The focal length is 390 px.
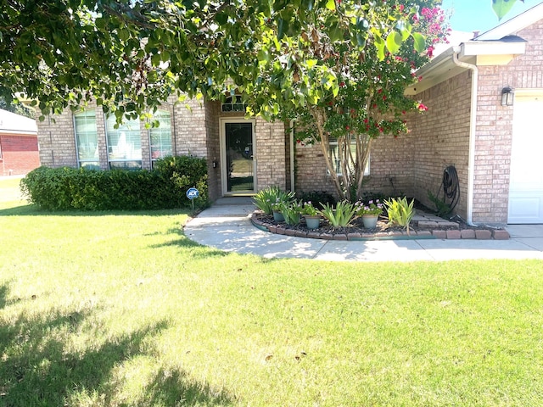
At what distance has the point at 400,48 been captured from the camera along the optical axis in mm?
7270

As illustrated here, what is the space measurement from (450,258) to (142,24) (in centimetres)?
482

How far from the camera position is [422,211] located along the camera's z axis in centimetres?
905

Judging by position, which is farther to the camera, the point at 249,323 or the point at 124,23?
the point at 249,323

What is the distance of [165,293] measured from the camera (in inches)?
171

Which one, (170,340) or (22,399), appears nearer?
(22,399)

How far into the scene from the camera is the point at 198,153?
1059 cm

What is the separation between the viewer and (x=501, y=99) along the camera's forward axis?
696 centimetres

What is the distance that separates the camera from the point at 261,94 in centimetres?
362

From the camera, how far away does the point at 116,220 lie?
8.90 meters

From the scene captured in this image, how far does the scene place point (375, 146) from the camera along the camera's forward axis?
1073cm

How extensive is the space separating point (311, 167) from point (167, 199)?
13.0 feet

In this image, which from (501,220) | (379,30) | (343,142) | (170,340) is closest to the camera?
(379,30)

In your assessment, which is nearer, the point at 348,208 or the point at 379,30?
the point at 379,30

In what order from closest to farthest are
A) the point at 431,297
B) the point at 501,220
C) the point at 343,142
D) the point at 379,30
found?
the point at 379,30 < the point at 431,297 < the point at 501,220 < the point at 343,142

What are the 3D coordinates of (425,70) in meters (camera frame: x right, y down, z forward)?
(3.14, -2.71, 8.04)

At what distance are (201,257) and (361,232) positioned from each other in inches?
113

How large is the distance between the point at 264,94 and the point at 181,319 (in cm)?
224

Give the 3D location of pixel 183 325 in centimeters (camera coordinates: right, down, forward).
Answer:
(-80, 111, 359)

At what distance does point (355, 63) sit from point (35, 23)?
5.85 metres

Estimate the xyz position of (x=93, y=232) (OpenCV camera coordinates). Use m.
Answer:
(-3.43, 0.56, 7.59)

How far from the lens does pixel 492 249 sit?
19.4ft

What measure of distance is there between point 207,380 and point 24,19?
2.86m
